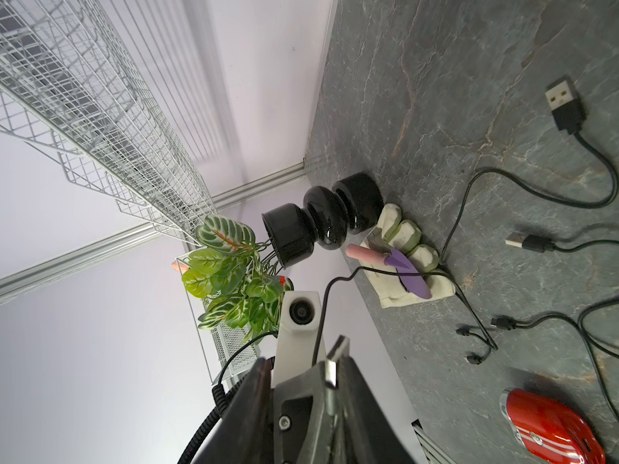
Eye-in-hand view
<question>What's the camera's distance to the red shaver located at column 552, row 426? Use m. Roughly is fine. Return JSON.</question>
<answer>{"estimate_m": 0.24}</answer>
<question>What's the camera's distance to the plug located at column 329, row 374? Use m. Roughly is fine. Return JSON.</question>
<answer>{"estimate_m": 0.09}</answer>
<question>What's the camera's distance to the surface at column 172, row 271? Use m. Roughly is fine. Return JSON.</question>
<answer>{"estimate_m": 0.72}</answer>
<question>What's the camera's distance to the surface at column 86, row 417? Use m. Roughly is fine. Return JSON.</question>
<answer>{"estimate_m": 0.63}</answer>
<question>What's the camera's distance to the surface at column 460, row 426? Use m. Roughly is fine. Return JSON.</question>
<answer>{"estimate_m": 0.46}</answer>
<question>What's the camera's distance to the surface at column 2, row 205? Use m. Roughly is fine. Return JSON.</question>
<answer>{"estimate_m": 0.44}</answer>
